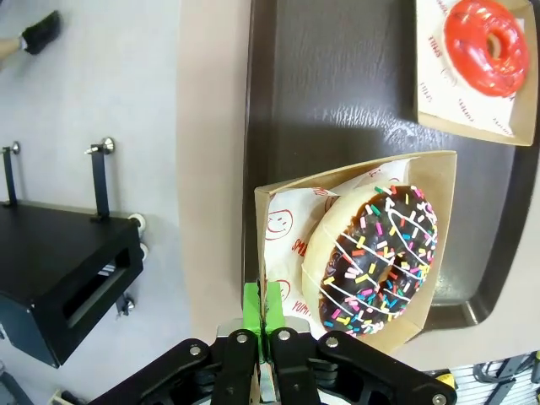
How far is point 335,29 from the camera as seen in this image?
22.5 centimetres

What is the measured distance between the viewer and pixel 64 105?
109.7 cm

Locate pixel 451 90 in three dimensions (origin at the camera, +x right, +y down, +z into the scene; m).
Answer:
(0.162, -0.102, 0.224)

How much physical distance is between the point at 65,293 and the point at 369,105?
36.34 inches

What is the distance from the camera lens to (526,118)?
202 millimetres

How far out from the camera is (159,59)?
3.331 ft

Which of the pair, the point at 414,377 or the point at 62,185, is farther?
the point at 62,185

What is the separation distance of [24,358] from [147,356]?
1668 mm

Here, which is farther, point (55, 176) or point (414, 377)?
point (55, 176)

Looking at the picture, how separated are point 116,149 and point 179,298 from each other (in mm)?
727

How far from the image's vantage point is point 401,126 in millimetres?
244

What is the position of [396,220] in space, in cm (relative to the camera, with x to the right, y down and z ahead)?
(6.9, 0.8, 15.6)

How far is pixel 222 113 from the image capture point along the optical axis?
25.9 cm

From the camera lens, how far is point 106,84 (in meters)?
1.057

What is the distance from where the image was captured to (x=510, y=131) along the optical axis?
0.219m

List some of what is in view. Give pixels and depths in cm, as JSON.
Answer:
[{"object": "donut", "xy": [375, 258], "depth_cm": 15.6}]

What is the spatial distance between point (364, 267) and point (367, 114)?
0.146 m

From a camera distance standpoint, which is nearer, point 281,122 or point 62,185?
point 281,122
